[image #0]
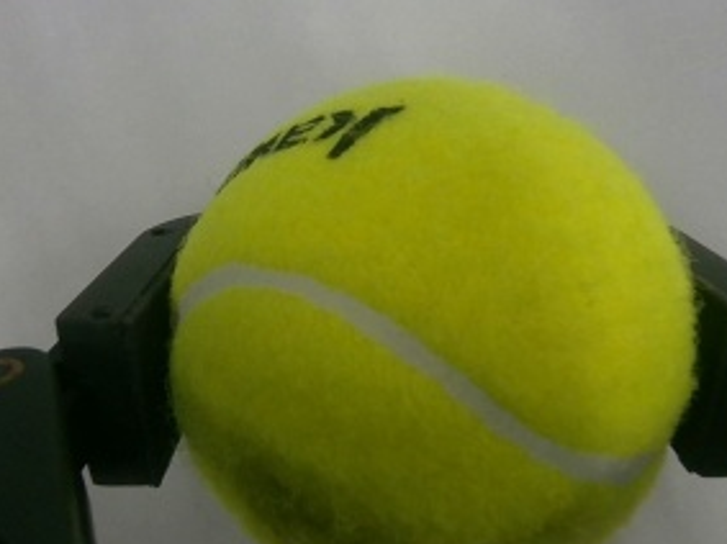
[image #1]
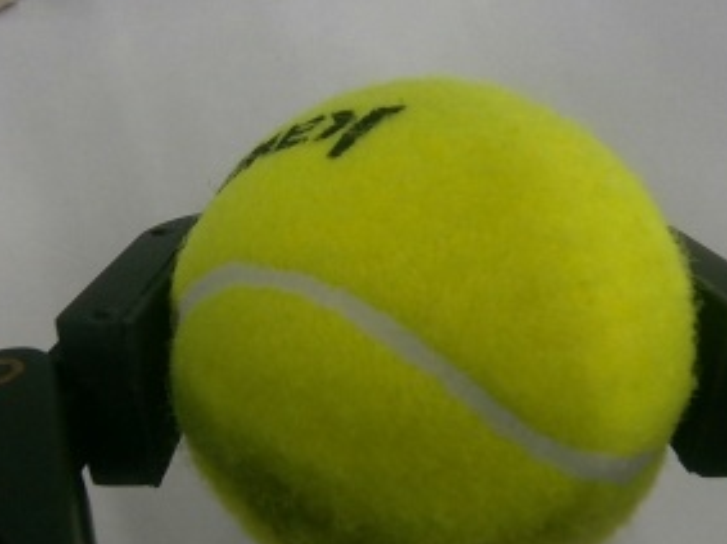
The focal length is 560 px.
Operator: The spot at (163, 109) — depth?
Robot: 151 mm.
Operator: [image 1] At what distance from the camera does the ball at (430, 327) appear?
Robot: 56 mm.
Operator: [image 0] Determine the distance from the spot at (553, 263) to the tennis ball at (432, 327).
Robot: 14 mm.
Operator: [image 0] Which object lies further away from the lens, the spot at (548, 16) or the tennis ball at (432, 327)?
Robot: The spot at (548, 16).
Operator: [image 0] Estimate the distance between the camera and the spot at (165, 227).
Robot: 111 mm.
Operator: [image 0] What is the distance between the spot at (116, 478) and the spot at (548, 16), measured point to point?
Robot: 114 mm.
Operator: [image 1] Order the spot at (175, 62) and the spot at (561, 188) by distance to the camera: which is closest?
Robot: The spot at (561, 188).
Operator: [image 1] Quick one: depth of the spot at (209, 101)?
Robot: 150 mm.
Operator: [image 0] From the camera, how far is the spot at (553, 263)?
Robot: 58 mm.
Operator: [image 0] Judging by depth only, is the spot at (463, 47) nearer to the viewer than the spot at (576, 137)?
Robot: Nope.
